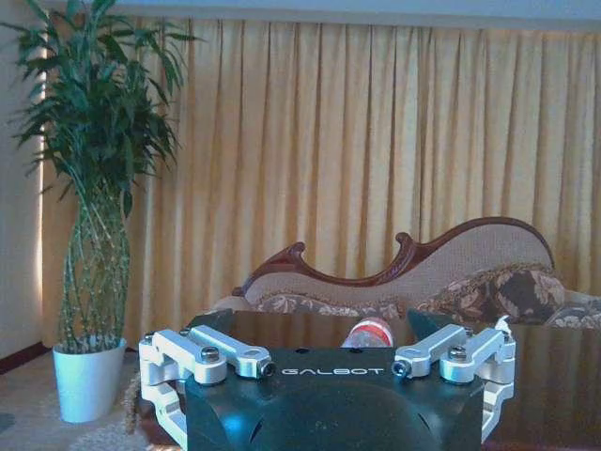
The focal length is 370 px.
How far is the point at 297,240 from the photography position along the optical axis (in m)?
2.47

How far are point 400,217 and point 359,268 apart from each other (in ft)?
1.43

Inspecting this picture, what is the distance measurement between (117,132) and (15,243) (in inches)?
47.37

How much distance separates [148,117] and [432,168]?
1772 mm

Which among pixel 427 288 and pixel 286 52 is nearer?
pixel 427 288

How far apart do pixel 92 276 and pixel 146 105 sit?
94.8cm

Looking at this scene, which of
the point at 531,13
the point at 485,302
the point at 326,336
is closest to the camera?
the point at 326,336

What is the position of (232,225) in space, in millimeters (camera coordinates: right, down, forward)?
(-475, -34, 2511)

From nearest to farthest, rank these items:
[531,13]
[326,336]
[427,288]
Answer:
[326,336] < [427,288] < [531,13]

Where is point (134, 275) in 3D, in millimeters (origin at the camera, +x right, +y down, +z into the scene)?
(-1128, 307, 2475)

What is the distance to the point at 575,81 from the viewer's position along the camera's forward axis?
97.44 inches

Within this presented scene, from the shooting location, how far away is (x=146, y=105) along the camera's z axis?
73.97 inches

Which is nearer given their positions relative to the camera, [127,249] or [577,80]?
[127,249]

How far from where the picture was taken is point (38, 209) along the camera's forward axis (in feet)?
8.11

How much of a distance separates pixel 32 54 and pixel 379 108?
206.2cm

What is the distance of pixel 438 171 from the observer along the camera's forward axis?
8.145 feet

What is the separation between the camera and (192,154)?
98.17 inches

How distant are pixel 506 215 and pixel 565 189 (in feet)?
1.52

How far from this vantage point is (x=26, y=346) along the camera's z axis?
2408 millimetres

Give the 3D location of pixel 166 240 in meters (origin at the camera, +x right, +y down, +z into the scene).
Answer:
(-0.920, 0.068, 2.500)

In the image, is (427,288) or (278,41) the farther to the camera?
(278,41)

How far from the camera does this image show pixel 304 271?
1957mm

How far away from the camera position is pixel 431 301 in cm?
172.9
